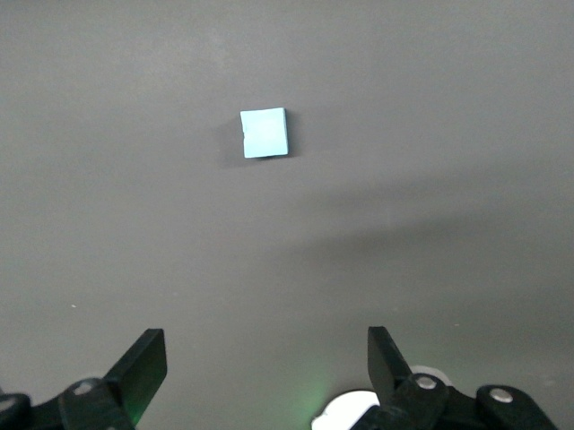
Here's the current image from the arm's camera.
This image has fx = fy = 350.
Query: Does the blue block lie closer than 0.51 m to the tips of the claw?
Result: yes
